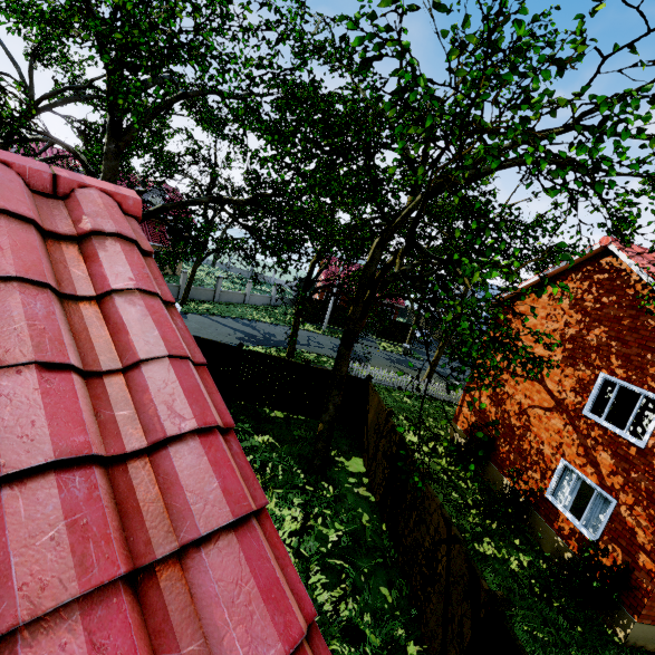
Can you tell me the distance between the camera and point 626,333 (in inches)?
423

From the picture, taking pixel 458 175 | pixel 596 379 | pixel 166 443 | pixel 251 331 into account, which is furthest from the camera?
pixel 251 331

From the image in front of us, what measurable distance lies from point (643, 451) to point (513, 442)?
4732 mm

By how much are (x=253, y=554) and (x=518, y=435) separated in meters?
14.8

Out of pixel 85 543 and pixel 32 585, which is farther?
pixel 85 543

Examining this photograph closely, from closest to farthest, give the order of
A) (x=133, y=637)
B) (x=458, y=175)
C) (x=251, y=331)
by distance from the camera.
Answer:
1. (x=133, y=637)
2. (x=458, y=175)
3. (x=251, y=331)

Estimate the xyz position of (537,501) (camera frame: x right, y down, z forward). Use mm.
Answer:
(6608, 5506, 11570)

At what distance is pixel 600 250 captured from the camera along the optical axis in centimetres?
1220

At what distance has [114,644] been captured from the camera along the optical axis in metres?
1.04

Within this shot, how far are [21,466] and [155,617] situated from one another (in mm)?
675

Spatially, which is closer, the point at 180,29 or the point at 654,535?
the point at 180,29

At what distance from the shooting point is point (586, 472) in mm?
10872

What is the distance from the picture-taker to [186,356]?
1913 mm

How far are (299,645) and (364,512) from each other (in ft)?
34.6

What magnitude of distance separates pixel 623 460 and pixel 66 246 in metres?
13.0

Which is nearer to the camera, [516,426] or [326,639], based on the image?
[326,639]

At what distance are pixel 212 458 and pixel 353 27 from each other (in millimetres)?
3885

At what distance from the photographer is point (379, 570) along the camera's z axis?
8938 millimetres

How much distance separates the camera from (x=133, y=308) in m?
1.93

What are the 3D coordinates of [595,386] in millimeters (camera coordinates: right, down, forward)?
(8210, 1818, 11252)

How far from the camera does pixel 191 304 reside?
29.9 metres

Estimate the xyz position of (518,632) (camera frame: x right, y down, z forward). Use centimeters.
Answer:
(431, 691, 833)

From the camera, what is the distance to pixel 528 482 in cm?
1270
